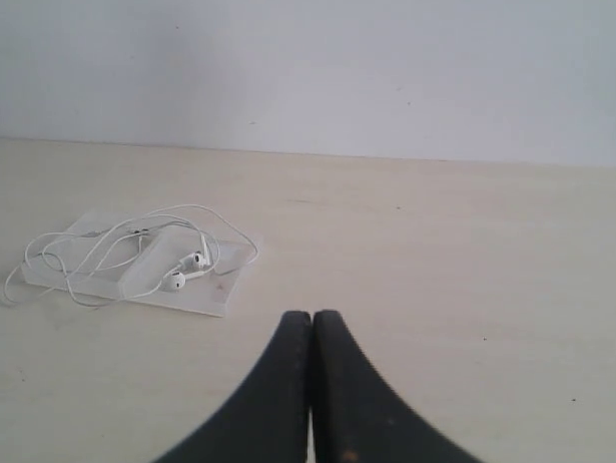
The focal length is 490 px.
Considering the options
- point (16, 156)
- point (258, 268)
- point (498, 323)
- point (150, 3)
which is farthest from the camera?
point (16, 156)

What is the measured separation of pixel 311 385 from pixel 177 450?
4.0 centimetres

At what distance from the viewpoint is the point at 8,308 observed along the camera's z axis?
0.422 meters

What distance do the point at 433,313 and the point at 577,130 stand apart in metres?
0.383

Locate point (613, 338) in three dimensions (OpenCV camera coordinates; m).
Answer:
(0.245, 0.085, 0.404)

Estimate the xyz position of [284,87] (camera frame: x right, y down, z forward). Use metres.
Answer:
(-0.030, -0.190, 0.646)

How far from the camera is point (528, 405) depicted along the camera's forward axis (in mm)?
351

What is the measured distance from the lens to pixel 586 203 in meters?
0.589

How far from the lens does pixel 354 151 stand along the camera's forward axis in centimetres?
69.3

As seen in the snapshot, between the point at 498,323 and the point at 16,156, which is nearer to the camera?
the point at 498,323

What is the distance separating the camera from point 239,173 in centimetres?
64.6

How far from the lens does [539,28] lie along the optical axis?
0.571 m

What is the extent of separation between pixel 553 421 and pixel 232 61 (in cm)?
52.4

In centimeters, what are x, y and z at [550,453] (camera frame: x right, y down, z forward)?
(15.3, 14.0, 32.2)

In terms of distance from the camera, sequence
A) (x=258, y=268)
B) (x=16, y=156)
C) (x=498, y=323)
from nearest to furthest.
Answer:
1. (x=498, y=323)
2. (x=258, y=268)
3. (x=16, y=156)

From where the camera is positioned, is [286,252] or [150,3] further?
[150,3]

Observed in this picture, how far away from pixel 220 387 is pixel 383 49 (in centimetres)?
44.5

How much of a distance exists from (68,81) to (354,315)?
52.1 cm

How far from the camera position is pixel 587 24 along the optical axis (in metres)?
0.562

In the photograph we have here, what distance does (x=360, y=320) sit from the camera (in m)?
0.417

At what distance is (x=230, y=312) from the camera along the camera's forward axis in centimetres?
42.2

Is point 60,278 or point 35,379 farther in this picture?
point 60,278

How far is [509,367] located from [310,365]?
327 millimetres
